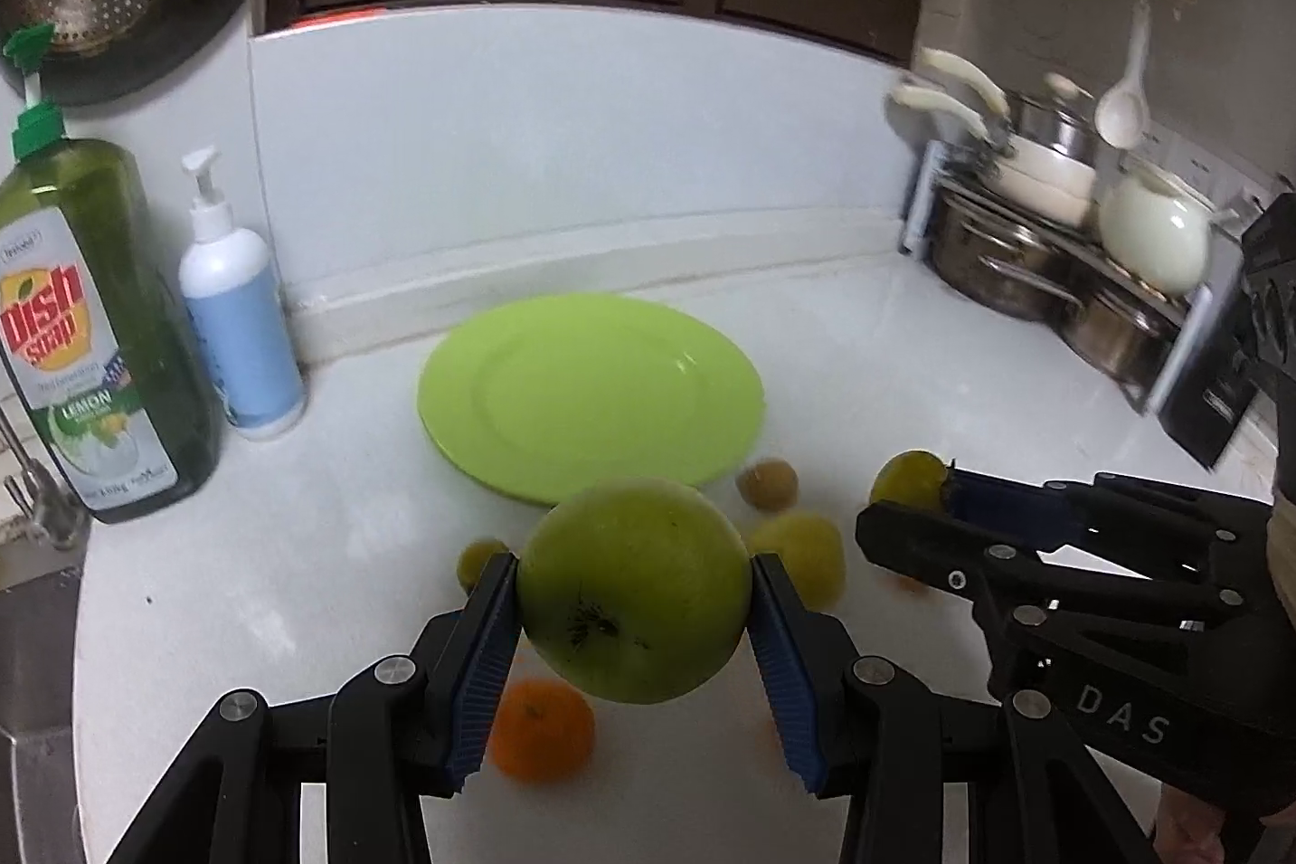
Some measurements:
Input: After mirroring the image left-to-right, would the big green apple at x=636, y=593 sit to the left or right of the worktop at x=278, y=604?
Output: left
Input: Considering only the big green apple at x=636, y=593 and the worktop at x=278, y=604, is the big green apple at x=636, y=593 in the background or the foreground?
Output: the foreground
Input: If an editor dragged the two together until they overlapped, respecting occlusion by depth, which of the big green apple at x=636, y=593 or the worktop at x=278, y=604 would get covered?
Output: the worktop
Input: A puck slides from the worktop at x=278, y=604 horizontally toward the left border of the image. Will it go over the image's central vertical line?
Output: no
